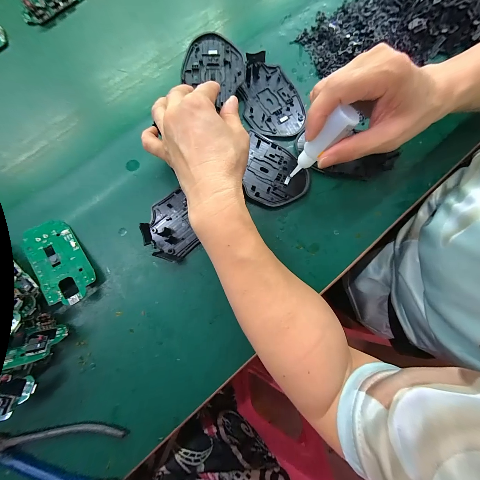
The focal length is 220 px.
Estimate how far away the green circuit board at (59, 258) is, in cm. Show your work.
Edge pixels: (42, 224), (77, 302)
Physical span ≈ 9.0 cm
Span in pixels = √((77 - 42)² + (302 - 224)²) = 85 px
Distance = focal length · physical span / span in pixels = 220 · 9.0 / 85 = 23.3 cm
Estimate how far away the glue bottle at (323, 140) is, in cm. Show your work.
Edge pixels: (353, 107), (285, 183)
Physical span ≈ 9.7 cm
Span in pixels = √((353 - 285)² + (183 - 107)²) = 102 px
Distance = focal length · physical span / span in pixels = 220 · 9.7 / 102 = 20.9 cm
